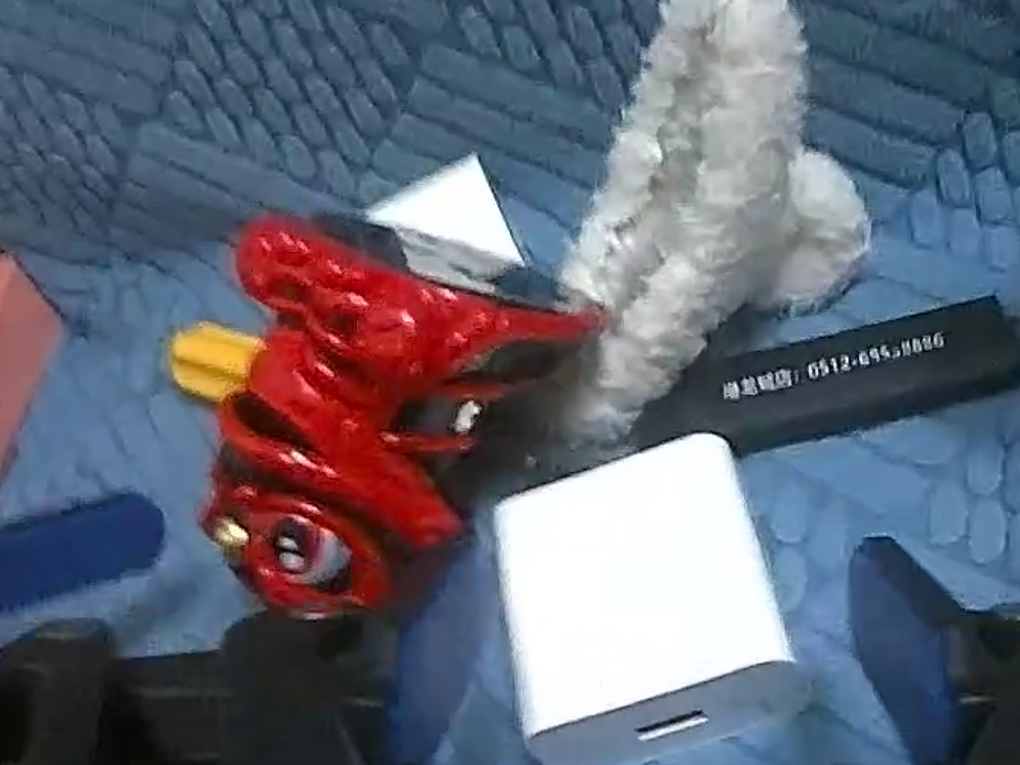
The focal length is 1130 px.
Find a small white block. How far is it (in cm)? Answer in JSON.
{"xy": [647, 639], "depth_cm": 19.6}
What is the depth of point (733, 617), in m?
0.195
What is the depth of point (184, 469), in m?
0.288
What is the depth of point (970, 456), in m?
0.227
